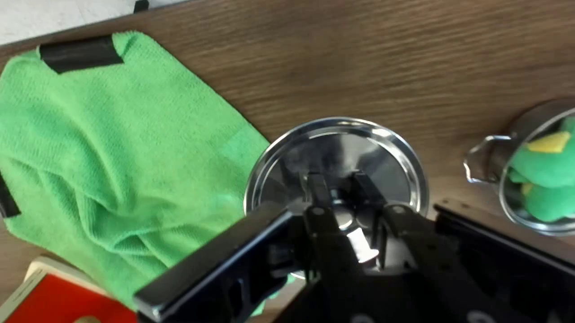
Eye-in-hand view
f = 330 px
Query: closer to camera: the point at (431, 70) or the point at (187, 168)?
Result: The point at (431, 70).
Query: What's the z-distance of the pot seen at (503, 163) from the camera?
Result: 0.235 meters.
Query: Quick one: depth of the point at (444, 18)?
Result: 0.207 meters.
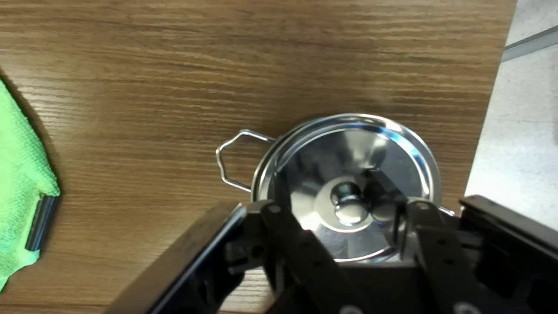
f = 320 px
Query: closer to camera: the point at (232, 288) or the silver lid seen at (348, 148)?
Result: The point at (232, 288).
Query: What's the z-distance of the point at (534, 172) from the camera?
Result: 0.937 meters.
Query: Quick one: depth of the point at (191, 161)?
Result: 0.211 meters.
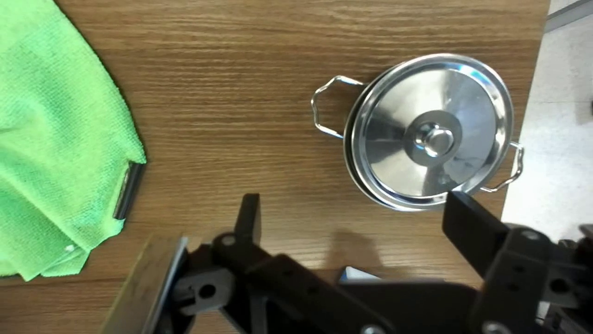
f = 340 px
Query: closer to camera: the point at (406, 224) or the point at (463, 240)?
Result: The point at (463, 240).
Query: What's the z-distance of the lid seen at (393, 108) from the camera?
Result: 0.213 meters.
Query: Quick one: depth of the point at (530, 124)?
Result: 0.952 meters.
